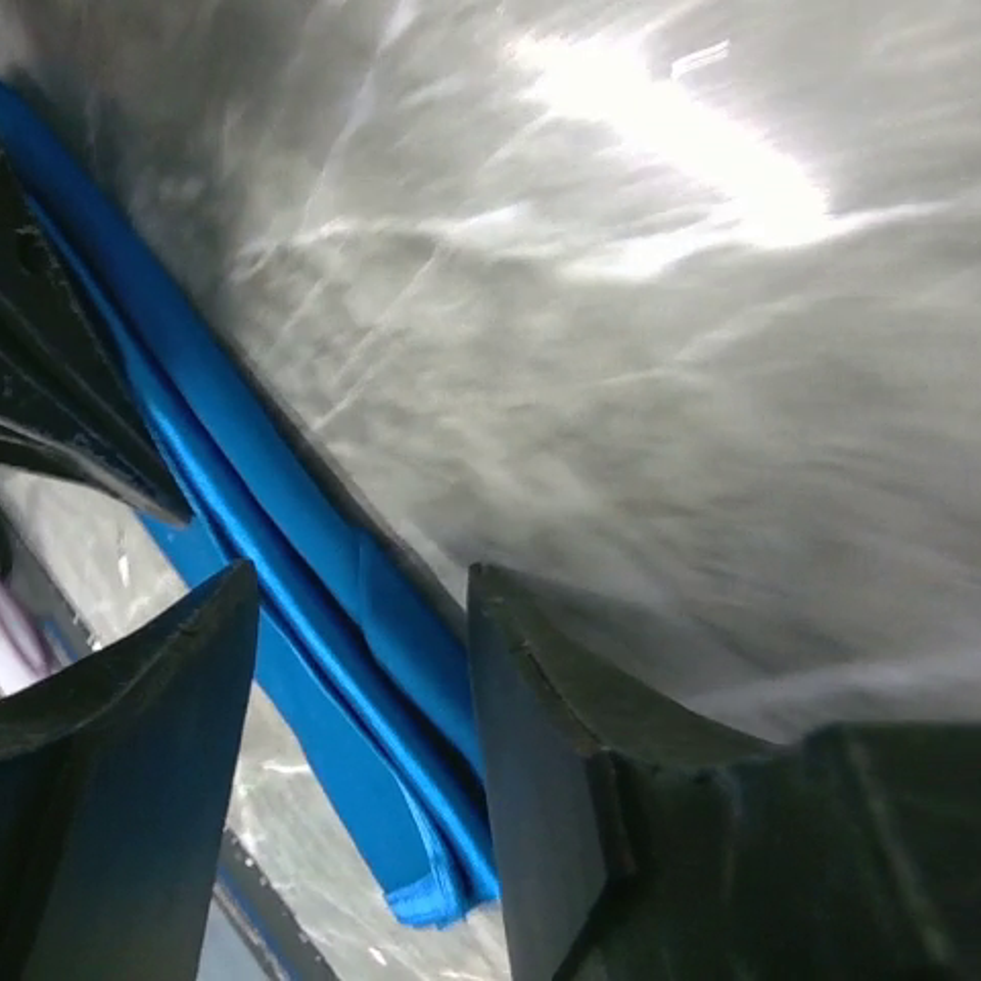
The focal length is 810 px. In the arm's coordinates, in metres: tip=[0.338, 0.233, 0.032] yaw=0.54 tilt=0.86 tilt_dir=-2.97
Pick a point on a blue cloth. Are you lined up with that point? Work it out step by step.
Blue cloth: pixel (360, 665)
Where the gripper would land if lowered straight down: (428, 544)
Offset right in the picture: about -0.006 m
Offset up in the picture: about -0.030 m
Picture right, in the arm's axes = (cos(yaw), sin(yaw)) = (cos(0.54), sin(0.54)) = (0.858, 0.514)
Picture up, in the arm's axes = (-sin(yaw), cos(yaw)) = (-0.514, 0.858)
Move = offset right * picture right + offset up * picture up = -0.006 * (0.858, 0.514) + (-0.030) * (-0.514, 0.858) = (0.010, -0.029) m
New position = tip + move = (0.338, 0.233) + (0.010, -0.029) = (0.348, 0.204) m
Distance to move = sqrt(0.010^2 + (-0.029)^2) = 0.031 m
Lined up (within 0.02 m)? 0.031 >= 0.02, so no
